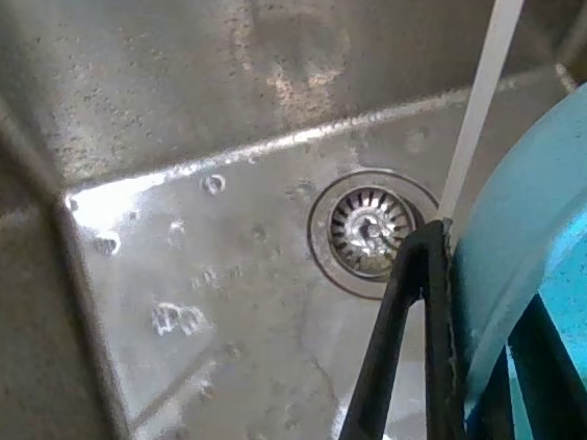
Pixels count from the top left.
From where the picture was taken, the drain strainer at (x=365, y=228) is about 57 centimetres away.
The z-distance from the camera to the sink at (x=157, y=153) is 55 centimetres.
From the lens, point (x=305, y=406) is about 51 centimetres away.
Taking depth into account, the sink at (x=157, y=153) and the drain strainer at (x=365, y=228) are 18 centimetres apart.
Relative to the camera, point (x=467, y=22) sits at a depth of 52 centimetres.
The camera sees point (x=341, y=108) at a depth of 58 centimetres.
